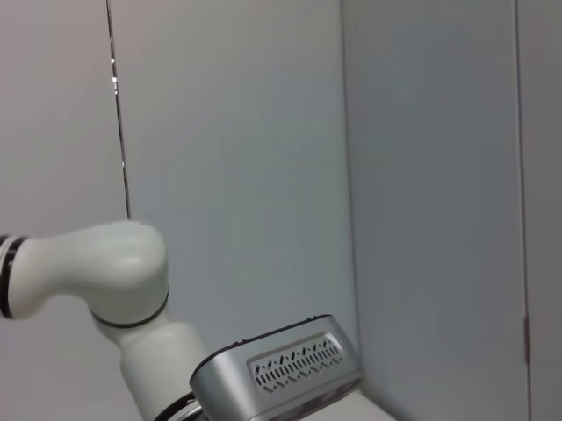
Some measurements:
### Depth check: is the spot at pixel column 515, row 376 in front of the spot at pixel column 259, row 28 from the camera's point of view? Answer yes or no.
yes

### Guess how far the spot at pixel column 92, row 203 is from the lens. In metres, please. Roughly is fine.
about 0.76 m

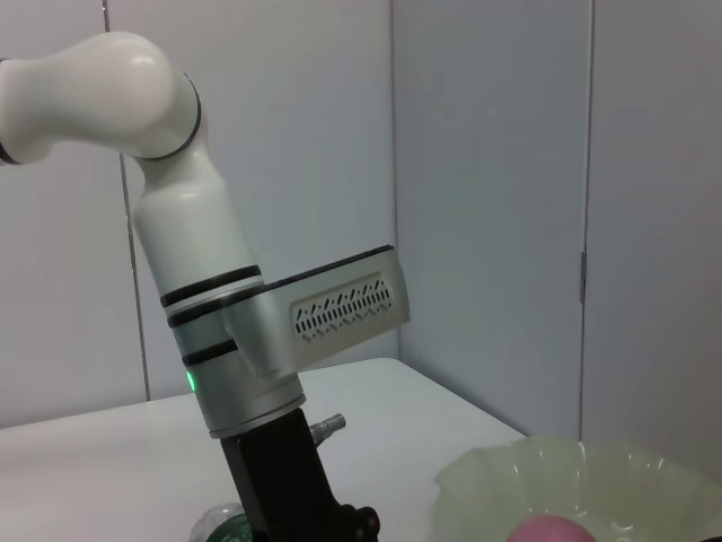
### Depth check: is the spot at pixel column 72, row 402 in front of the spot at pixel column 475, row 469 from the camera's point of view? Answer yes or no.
no

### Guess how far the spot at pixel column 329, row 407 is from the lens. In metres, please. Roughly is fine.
about 0.82 m

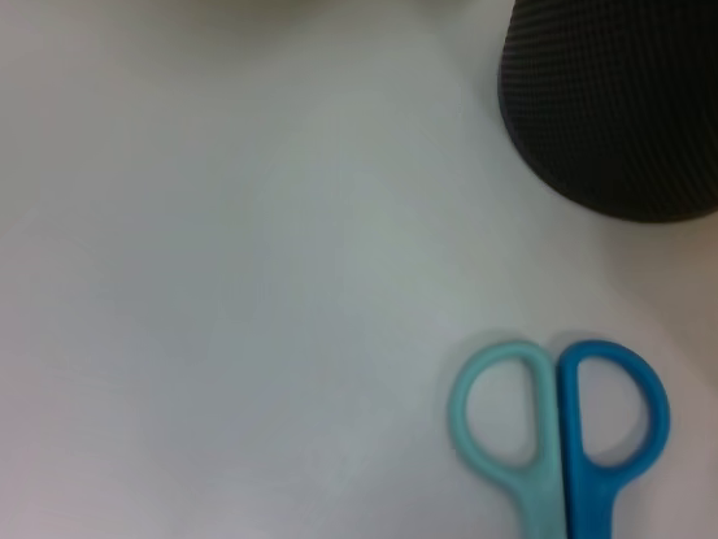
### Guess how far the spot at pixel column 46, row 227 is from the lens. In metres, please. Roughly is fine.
about 0.21 m

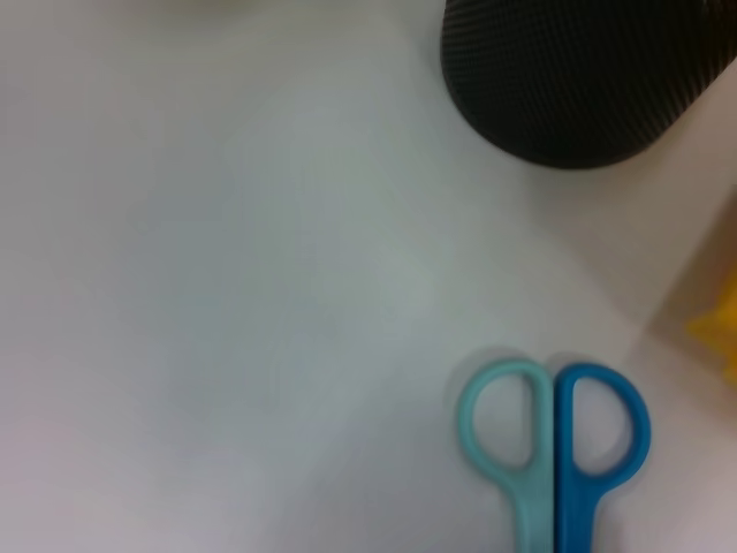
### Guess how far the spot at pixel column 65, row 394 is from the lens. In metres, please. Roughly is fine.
about 0.20 m

